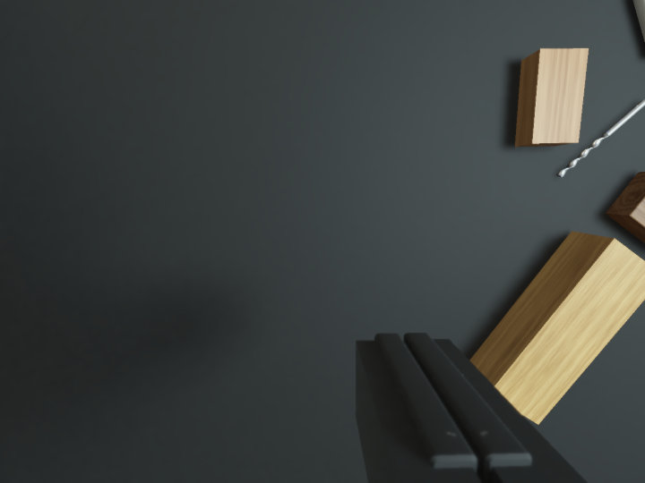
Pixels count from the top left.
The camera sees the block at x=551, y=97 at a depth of 15.9 centimeters.
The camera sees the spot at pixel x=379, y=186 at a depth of 17.8 centimeters.
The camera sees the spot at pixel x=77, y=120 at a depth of 16.6 centimeters.
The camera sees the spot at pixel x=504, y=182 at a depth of 18.0 centimeters.
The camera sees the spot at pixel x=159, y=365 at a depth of 19.1 centimeters.
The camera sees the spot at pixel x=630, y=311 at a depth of 16.7 centimeters.
